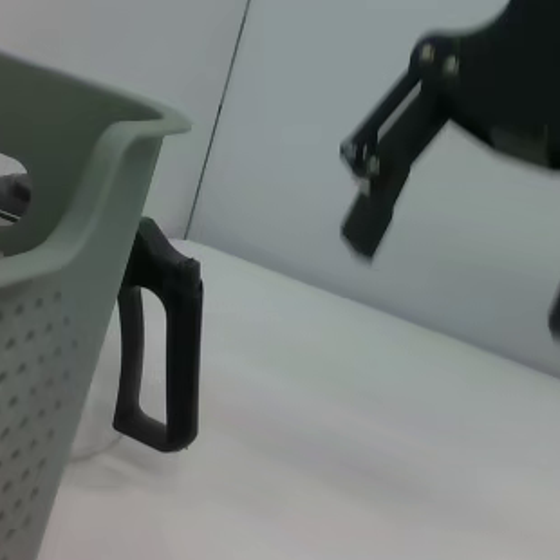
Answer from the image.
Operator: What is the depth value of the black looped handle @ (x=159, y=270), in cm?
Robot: 51.0 centimetres.
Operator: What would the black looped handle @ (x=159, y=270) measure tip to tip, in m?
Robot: 0.102 metres.
